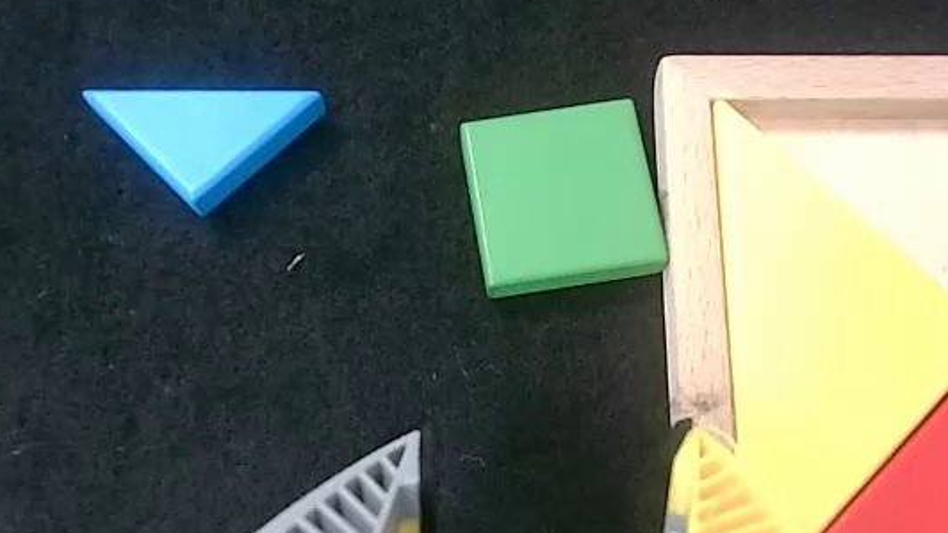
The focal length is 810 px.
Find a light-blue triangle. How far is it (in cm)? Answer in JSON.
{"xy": [209, 132], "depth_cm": 15.9}
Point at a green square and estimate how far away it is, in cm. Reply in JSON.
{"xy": [563, 196], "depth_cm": 15.5}
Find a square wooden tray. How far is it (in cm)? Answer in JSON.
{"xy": [688, 271], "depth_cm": 15.4}
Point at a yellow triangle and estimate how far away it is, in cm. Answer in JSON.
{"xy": [831, 325], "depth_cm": 15.3}
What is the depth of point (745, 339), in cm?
15.2
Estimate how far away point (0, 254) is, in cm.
16.1
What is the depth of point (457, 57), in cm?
17.2
